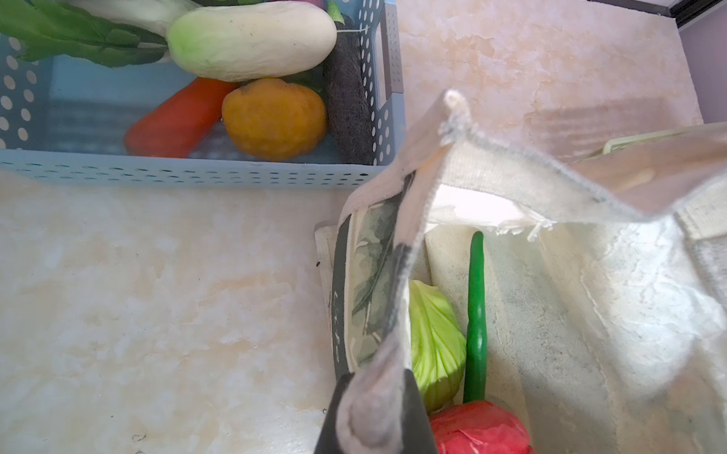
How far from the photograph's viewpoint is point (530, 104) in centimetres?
39.5

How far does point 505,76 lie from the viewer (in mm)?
391

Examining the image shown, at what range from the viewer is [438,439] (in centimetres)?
18.7

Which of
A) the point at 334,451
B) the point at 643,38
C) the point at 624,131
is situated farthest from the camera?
the point at 643,38

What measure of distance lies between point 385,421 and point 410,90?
1.133ft

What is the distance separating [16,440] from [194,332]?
12.3cm

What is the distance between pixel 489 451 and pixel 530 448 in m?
0.034

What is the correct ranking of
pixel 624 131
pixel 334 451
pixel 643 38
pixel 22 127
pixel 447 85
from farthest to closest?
pixel 643 38 → pixel 624 131 → pixel 447 85 → pixel 22 127 → pixel 334 451

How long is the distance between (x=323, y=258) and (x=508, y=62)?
0.350 m

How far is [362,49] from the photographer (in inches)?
12.05

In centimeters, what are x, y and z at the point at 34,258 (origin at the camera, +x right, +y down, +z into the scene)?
(-25.3, 2.3, 23.6)

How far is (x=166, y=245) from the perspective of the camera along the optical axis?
0.260 metres

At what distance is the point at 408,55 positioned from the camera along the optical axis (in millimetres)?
355

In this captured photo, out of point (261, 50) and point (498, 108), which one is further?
point (498, 108)

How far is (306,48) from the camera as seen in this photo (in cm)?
24.3

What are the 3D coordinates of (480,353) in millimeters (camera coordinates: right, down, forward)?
(96, 96, 243)

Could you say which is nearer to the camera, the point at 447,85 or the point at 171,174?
the point at 171,174

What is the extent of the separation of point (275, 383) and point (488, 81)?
405 mm

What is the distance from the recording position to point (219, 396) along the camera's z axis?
0.835 feet

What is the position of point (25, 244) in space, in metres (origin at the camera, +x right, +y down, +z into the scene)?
(-0.260, 0.012, 0.236)

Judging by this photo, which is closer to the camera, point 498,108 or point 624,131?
point 498,108

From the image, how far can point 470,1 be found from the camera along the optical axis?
0.395 meters

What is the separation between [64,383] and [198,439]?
10.5 centimetres
